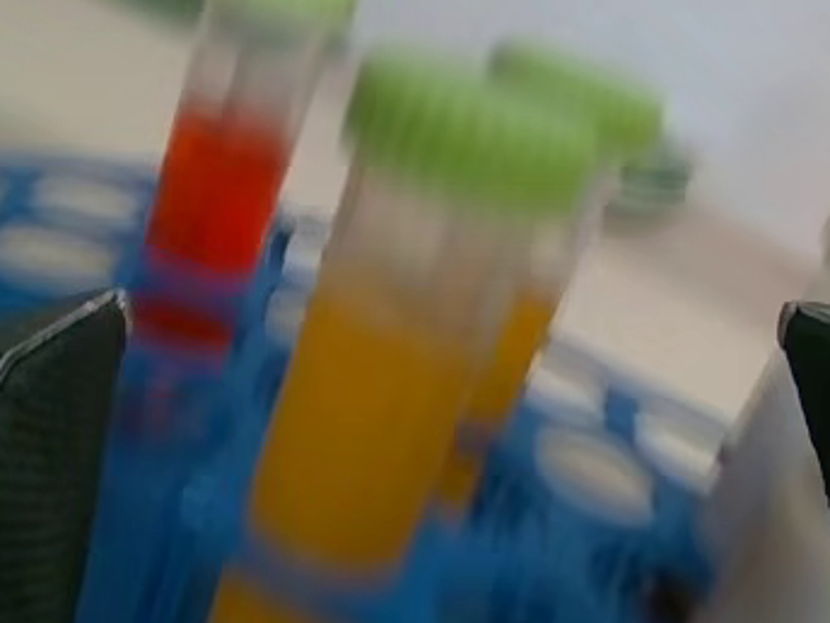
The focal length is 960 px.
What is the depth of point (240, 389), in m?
0.186
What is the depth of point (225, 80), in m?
0.203
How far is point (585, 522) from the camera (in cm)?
18.5
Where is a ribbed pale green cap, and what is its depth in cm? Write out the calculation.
Position in the image: (428, 119)
Opposite edges: (355, 86), (586, 184)
Size in pixels = sqrt((586 - 355)**2 + (184 - 86)**2) = 251 px
Actual size ~ 3.2 cm
Depth = focal length * actual size / size in pixels = 960 * 3.2 / 251 = 12.2 cm
